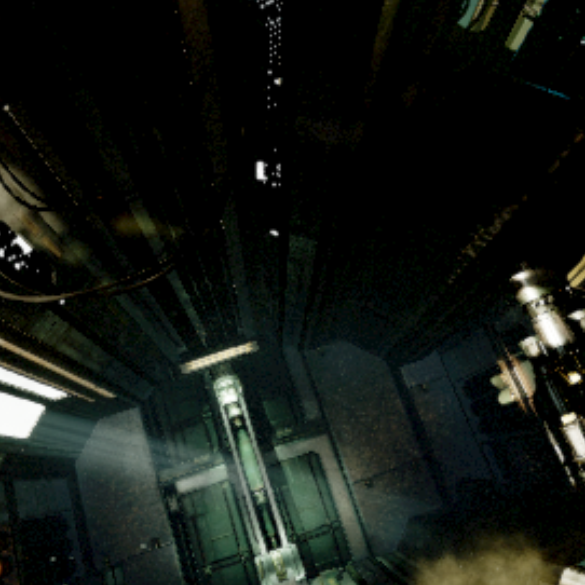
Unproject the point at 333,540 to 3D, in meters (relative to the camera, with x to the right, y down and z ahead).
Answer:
(0.69, 4.67, 14.49)

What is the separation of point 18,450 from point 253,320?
484cm

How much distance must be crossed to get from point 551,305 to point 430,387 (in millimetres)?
9255

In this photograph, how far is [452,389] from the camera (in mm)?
15215

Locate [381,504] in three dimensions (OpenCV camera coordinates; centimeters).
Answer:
(164, 401, 1465)

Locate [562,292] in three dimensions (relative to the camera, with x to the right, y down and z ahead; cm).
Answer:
(225, -5, 619)

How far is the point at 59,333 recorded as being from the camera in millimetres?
8419

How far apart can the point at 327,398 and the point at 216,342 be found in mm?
2568

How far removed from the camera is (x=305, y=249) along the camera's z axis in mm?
8375

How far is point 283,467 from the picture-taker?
14765 mm

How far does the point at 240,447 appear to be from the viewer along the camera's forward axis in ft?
47.2

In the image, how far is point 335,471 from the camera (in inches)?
581

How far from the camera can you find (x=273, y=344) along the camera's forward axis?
15335 millimetres

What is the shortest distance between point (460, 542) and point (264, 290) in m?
4.40

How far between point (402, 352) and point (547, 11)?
9.40m

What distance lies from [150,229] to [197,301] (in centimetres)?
306

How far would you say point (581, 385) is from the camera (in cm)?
561

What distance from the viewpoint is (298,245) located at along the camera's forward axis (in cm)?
829
